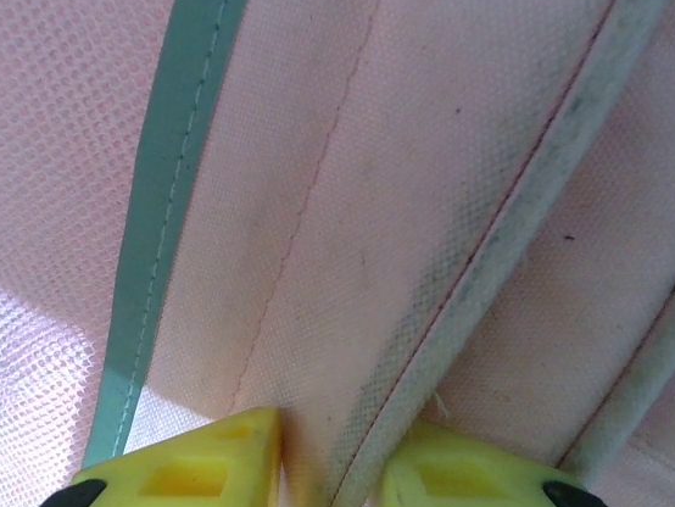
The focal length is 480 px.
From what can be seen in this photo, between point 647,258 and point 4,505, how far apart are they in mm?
148

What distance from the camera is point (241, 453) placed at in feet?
0.231

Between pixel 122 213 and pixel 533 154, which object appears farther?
pixel 122 213

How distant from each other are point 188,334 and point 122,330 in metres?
0.016

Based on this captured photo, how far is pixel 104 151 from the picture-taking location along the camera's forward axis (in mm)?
85

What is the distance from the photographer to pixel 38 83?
3.29 inches

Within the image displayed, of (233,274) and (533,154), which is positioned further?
(233,274)

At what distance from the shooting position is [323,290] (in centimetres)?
7.7

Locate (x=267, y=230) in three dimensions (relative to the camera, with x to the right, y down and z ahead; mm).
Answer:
(-12, -4, 81)

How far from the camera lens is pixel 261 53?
0.075 meters

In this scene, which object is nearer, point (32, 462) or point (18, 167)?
point (18, 167)

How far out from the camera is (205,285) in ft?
0.287

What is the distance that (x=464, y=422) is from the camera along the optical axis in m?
0.082

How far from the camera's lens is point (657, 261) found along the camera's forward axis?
7.1 cm

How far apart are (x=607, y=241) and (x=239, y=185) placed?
0.058 meters

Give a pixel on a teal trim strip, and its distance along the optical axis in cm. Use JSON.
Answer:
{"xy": [166, 187], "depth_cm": 8.4}

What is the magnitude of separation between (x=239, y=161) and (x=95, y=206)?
0.103 feet

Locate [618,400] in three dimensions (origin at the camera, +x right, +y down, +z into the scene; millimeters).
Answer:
(43, 23, 74)
